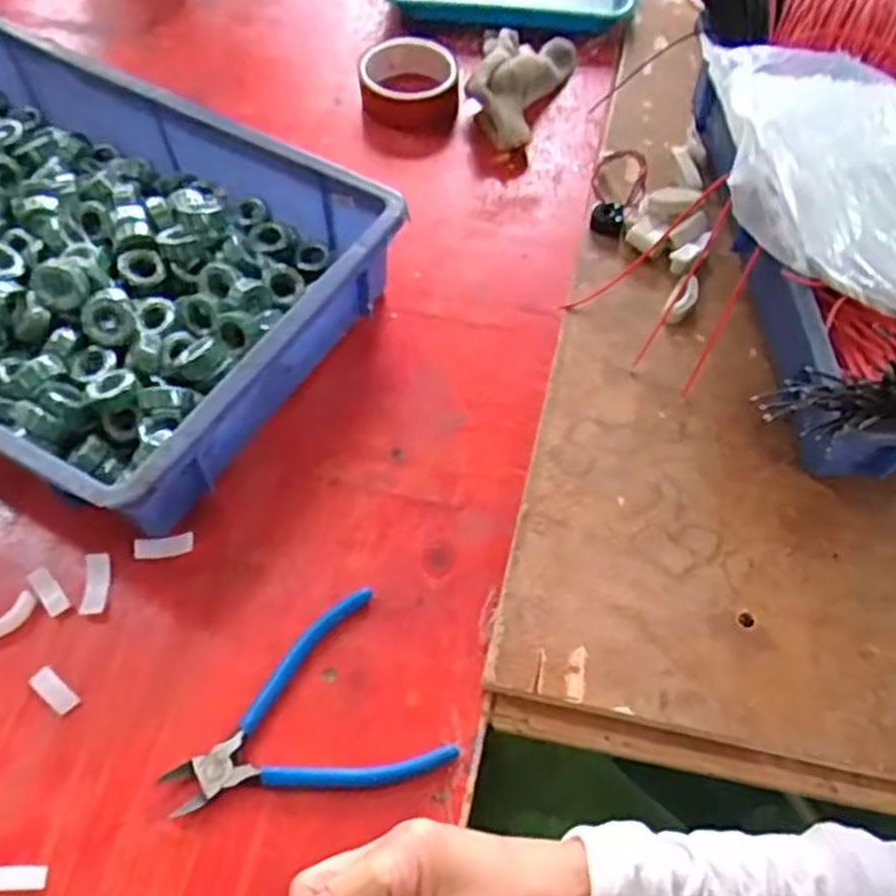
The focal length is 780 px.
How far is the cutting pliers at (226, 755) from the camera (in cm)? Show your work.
Edges: (369, 589), (170, 817)
True span across the line of sight ≈ 16.8 cm
Span in pixels = √((369 - 170)² + (817 - 589)²) = 303 px
Depth = focal length × true span / span in pixels = 780 × 16.8 / 303 = 43.2 cm
